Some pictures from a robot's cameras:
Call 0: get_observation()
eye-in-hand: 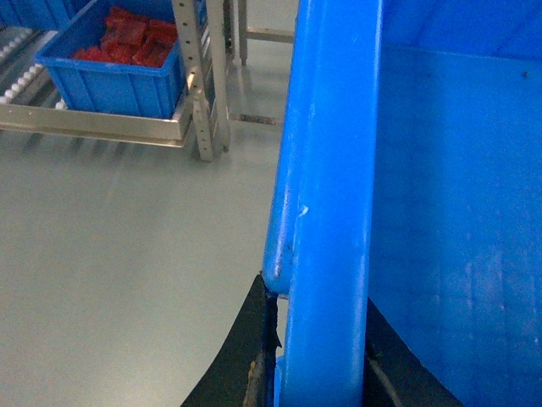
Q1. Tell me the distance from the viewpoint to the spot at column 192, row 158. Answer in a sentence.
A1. The spot at column 192, row 158 is at a depth of 135.8 cm.

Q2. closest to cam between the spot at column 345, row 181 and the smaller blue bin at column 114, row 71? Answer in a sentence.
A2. Measured from the camera, the closer of the spot at column 345, row 181 and the smaller blue bin at column 114, row 71 is the spot at column 345, row 181.

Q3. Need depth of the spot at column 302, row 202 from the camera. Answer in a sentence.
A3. The spot at column 302, row 202 lies at roughly 7.1 cm from the camera.

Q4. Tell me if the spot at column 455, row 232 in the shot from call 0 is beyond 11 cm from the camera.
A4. Yes.

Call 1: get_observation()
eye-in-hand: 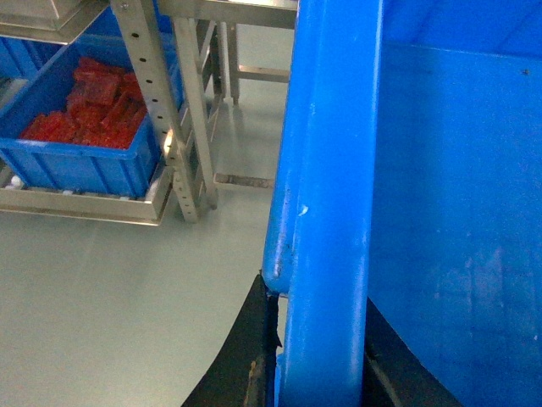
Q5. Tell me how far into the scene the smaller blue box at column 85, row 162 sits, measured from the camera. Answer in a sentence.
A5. Looking through the camera, the smaller blue box at column 85, row 162 is about 80.2 cm away.

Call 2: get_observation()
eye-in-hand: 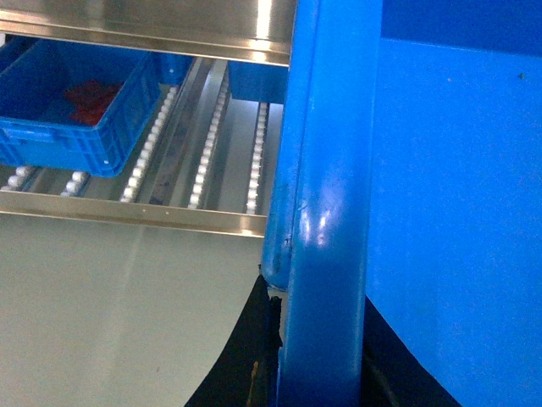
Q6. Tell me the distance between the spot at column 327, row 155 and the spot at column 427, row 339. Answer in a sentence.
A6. A straight line from the spot at column 327, row 155 to the spot at column 427, row 339 would be 19.0 cm long.

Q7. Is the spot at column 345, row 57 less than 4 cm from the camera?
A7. No.

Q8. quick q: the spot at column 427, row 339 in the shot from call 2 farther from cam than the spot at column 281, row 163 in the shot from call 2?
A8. Yes.

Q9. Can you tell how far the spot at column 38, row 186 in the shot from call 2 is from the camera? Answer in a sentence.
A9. The camera is separated from the spot at column 38, row 186 in the shot from call 2 by 86.2 cm.

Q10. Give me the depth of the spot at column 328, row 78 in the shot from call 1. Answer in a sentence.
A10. The camera is separated from the spot at column 328, row 78 in the shot from call 1 by 7.5 cm.

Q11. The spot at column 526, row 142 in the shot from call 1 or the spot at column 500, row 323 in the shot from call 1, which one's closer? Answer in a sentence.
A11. The nearer to the camera, of the spot at column 500, row 323 in the shot from call 1 and the spot at column 526, row 142 in the shot from call 1, is the spot at column 500, row 323 in the shot from call 1.

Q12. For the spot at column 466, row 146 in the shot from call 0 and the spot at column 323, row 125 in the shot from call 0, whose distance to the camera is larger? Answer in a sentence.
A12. Of the spot at column 466, row 146 in the shot from call 0 and the spot at column 323, row 125 in the shot from call 0, the more distant from the viewpoint is the spot at column 466, row 146 in the shot from call 0.

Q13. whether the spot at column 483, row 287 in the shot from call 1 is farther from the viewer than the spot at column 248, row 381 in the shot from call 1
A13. Yes.

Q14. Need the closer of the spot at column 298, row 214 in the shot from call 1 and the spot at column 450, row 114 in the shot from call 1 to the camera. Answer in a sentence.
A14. From the camera's viewpoint, the closer of the spot at column 298, row 214 in the shot from call 1 and the spot at column 450, row 114 in the shot from call 1 is the spot at column 298, row 214 in the shot from call 1.

